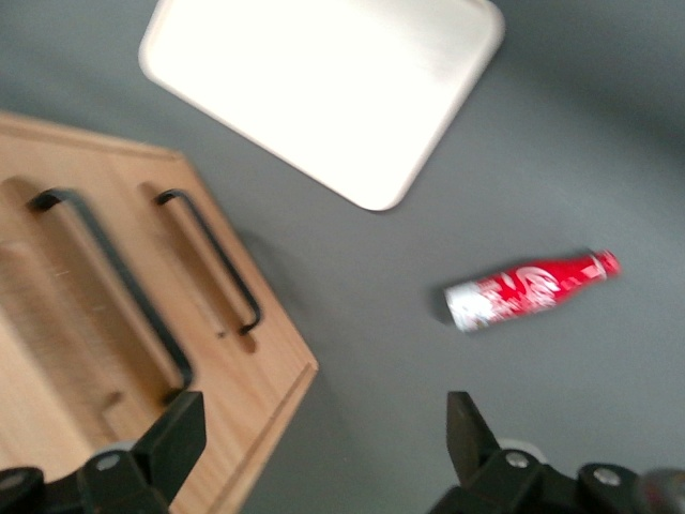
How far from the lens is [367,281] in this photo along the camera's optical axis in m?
0.54

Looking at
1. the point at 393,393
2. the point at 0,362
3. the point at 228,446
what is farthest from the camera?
the point at 393,393

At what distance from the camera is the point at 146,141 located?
1.825ft

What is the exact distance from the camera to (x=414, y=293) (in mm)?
531

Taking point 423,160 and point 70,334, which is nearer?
point 70,334

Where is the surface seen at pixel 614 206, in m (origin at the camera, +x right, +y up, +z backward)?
(0.311, 0.060, -0.475)

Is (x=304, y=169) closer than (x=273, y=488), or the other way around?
(x=304, y=169)

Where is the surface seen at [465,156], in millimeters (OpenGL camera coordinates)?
(141, 121, -494)

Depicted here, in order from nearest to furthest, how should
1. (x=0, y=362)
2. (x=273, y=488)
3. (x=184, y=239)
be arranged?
(x=0, y=362) < (x=184, y=239) < (x=273, y=488)

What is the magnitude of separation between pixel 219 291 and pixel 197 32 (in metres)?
0.34

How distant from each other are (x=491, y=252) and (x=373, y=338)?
0.19m

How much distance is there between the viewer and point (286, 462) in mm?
600

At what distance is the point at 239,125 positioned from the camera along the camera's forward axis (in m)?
0.53

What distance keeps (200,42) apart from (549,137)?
1.459 ft

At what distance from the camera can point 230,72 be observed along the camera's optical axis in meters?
0.52

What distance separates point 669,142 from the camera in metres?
0.46

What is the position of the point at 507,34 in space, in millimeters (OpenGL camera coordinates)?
(183, 254, -465)

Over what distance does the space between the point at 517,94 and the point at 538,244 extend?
0.18 meters

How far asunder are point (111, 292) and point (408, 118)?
1.213 feet

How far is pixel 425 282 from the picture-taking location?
526mm

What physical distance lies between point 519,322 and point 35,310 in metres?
0.49

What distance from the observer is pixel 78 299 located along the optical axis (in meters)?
0.28
